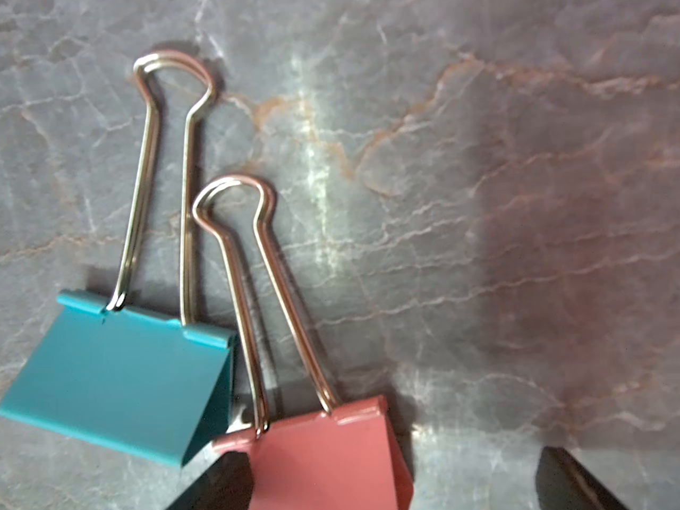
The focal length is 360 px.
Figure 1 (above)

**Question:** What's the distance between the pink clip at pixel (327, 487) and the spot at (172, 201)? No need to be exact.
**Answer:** My estimate is 9 centimetres.

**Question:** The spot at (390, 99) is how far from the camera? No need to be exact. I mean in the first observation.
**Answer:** Close to 9 centimetres.

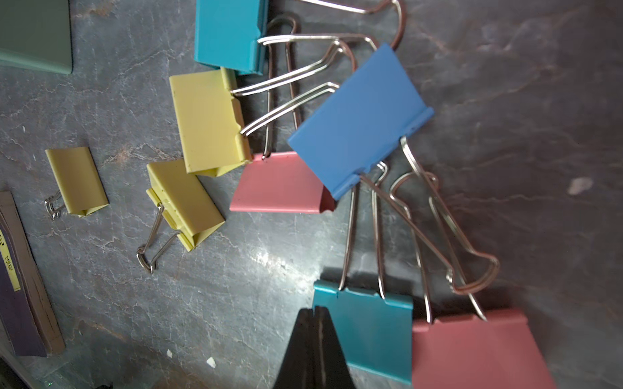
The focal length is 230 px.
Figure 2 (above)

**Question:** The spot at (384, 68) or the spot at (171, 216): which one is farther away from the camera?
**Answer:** The more distant is the spot at (171, 216).

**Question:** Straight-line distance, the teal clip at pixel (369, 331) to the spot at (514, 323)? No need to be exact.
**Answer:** Best guess: 6 centimetres.

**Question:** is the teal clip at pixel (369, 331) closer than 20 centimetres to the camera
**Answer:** yes

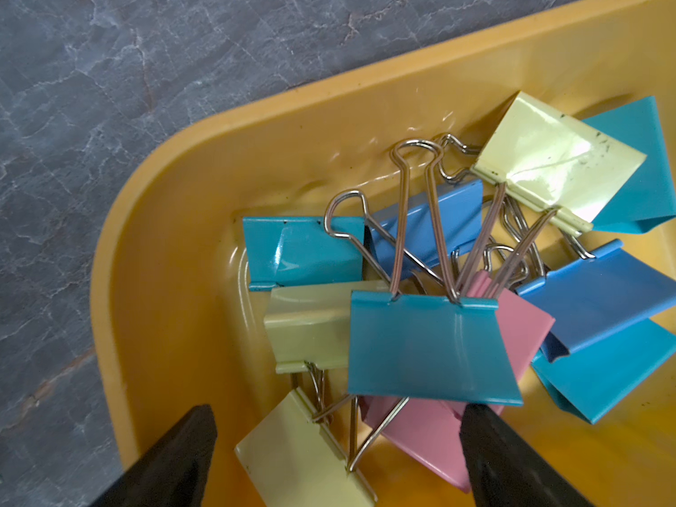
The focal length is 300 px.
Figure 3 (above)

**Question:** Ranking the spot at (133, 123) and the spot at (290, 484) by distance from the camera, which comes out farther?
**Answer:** The more distant is the spot at (133, 123).

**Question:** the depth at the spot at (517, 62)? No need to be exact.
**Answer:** The depth is 10 centimetres.

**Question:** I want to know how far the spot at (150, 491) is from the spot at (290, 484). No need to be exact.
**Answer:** That's roughly 7 centimetres.

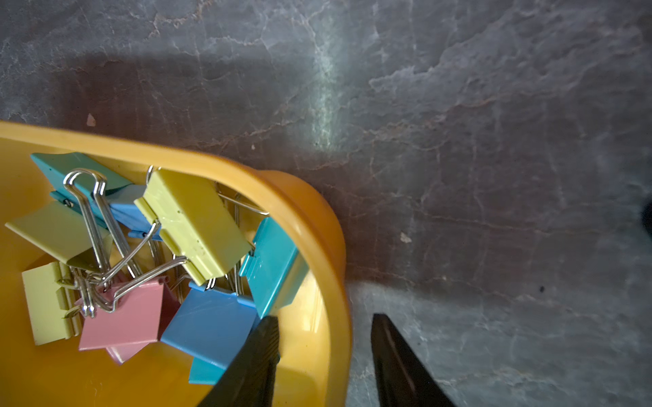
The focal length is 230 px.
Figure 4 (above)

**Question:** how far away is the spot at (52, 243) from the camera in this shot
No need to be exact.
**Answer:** Looks like 13 centimetres.

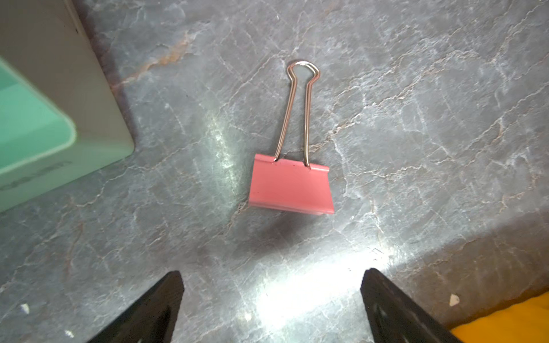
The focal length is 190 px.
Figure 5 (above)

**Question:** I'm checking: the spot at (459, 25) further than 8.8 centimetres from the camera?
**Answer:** yes

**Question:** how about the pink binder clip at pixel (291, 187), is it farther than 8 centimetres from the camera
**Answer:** yes

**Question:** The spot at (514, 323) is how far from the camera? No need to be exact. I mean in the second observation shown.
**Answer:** The camera is 10 centimetres from the spot at (514, 323).

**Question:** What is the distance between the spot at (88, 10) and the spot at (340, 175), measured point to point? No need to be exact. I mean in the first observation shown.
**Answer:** It's about 8 centimetres.

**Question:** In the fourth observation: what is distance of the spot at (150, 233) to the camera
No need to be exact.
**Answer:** 12 centimetres or so.

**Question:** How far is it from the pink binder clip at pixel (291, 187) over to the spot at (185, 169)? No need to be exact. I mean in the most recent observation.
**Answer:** Looks like 7 centimetres.

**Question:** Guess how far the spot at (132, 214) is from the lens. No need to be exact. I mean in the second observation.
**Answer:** About 20 centimetres.

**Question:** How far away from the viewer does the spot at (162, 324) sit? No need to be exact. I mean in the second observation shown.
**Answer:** It's roughly 20 centimetres from the lens.

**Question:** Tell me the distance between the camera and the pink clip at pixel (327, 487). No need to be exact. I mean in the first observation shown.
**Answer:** About 10 centimetres.

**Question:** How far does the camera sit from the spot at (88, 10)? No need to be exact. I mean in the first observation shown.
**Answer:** The depth is 11 centimetres.

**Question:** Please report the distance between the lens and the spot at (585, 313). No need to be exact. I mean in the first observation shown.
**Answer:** Maybe 9 centimetres.

